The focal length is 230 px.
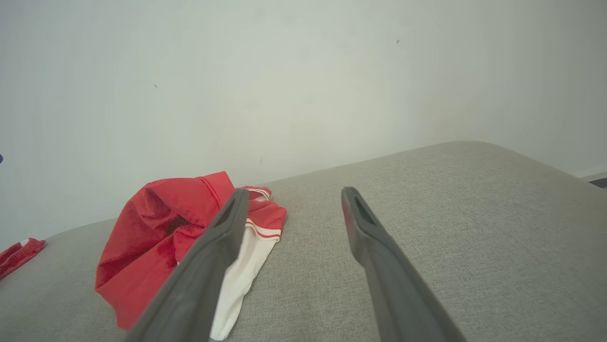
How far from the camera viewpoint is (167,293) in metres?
0.060

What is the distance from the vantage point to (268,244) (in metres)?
0.280

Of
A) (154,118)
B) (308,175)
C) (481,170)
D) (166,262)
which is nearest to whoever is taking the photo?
(166,262)

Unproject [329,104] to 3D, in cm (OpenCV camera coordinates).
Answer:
(5.9, -20.8, 57.3)

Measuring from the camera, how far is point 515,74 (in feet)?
1.770

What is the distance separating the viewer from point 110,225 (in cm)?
47.6

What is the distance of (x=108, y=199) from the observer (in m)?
0.679

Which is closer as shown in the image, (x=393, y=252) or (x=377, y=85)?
(x=393, y=252)

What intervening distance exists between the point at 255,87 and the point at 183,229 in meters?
0.427

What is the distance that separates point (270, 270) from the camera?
0.823ft

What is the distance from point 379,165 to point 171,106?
0.518 m

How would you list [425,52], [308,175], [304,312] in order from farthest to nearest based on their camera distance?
[425,52] > [308,175] > [304,312]

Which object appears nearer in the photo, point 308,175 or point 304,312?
point 304,312

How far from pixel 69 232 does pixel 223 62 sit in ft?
1.725

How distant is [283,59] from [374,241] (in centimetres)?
55.6

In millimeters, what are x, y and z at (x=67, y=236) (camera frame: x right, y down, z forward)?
(-523, 106, 483)

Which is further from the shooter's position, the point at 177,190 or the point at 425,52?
the point at 425,52

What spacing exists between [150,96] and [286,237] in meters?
0.535

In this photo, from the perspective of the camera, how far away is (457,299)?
7.30 inches

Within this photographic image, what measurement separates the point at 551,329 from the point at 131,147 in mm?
822

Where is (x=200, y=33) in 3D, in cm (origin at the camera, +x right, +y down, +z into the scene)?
(-23.4, -34.7, 50.9)

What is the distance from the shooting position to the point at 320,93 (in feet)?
1.846

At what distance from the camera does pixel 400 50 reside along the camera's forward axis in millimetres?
524
